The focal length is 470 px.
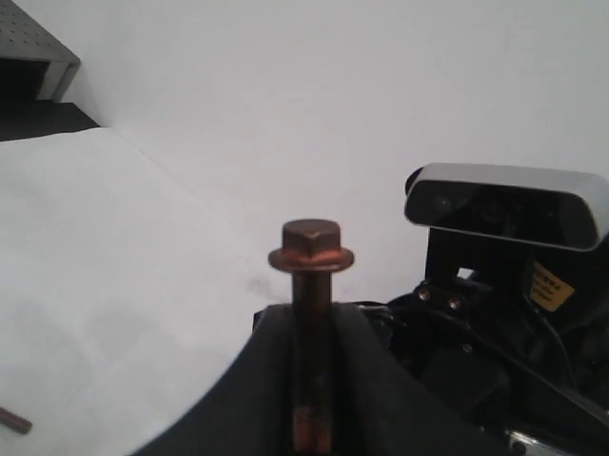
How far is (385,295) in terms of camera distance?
0.677 m

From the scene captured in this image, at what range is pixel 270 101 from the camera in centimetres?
67.3

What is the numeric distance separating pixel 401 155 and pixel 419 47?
0.453 feet

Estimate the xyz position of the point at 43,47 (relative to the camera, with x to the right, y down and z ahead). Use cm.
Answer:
(-39.4, -24.2, 71.3)

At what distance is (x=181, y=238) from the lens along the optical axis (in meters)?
0.672

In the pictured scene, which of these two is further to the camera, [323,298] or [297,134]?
[297,134]

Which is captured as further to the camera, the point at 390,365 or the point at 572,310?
the point at 572,310

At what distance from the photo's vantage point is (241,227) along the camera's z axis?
0.732 m

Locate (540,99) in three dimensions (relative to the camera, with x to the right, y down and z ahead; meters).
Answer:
(0.281, -0.130, 0.566)

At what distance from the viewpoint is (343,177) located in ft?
2.176

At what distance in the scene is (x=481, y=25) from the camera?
569 millimetres

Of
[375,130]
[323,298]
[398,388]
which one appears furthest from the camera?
[375,130]

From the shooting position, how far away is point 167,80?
2.351 feet

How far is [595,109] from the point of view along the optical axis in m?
0.551

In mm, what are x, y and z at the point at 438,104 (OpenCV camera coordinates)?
(170, -132, 603)

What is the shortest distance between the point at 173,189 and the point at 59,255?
0.878 ft

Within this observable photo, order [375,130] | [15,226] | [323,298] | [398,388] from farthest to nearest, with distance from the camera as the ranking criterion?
1. [375,130]
2. [15,226]
3. [323,298]
4. [398,388]

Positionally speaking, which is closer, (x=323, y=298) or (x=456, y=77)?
(x=323, y=298)

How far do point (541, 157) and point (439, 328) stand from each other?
0.464 m

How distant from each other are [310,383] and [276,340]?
0.57 inches

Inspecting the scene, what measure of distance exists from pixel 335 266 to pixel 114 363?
41.9cm

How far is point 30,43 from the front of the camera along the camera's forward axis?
69.6 cm

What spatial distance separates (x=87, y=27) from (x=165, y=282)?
441mm
